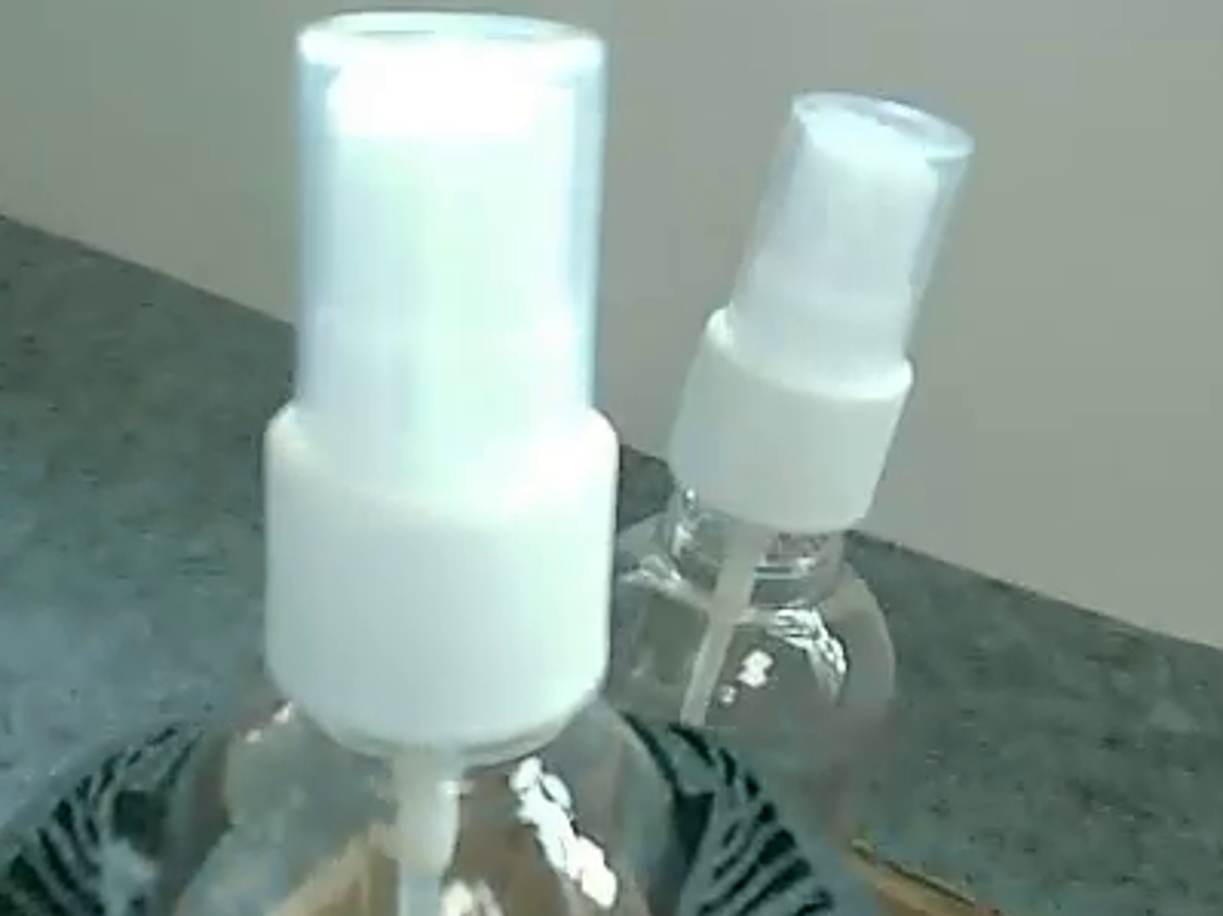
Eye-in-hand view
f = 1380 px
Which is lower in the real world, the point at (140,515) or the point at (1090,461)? The point at (140,515).
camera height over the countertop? 17.9 cm.
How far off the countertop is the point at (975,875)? 0.0 cm.
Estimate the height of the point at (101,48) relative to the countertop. 6.5 cm.
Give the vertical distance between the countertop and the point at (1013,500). 2.1 cm.
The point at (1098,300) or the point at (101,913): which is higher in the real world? The point at (101,913).
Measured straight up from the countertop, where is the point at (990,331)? 5.9 cm.
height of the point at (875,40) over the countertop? 11.6 cm.
